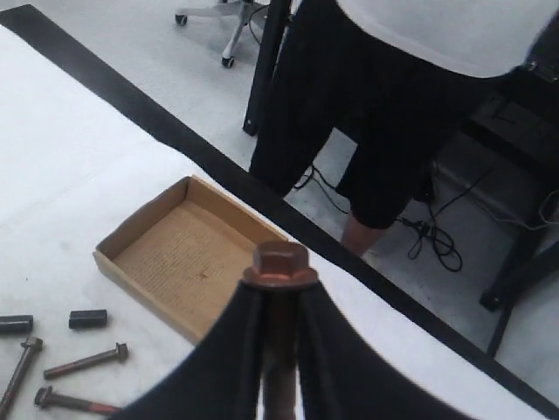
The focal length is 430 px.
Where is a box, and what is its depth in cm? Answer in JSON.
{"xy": [118, 241], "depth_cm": 47.8}
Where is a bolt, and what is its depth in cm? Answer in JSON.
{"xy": [279, 263], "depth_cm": 11.0}
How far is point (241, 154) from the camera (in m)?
1.592
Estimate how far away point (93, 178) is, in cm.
54.9
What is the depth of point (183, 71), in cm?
181.8
